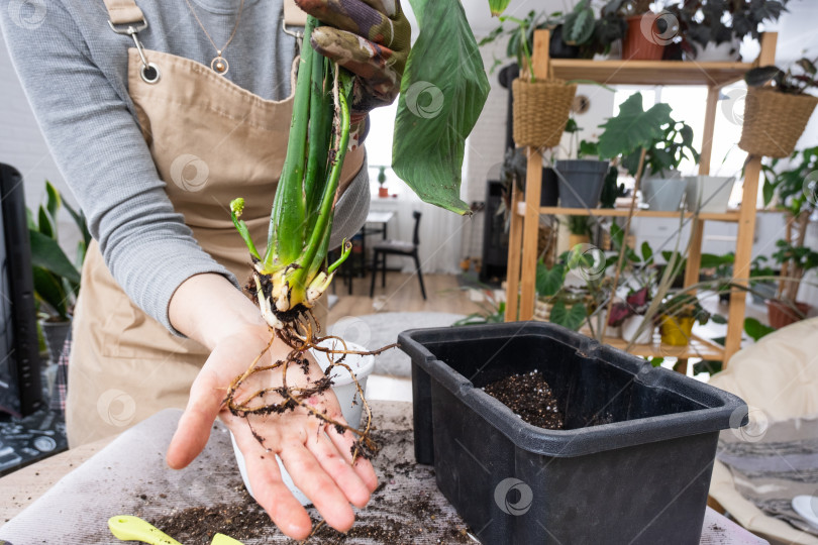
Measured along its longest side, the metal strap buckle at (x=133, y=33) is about 6 cm.
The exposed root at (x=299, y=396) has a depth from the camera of 44 cm.
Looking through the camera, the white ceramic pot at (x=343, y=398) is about 52 cm away.
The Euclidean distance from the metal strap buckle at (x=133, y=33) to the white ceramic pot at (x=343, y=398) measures 40 cm.
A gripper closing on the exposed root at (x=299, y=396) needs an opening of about 9 cm.
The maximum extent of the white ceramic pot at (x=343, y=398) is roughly 16 cm.
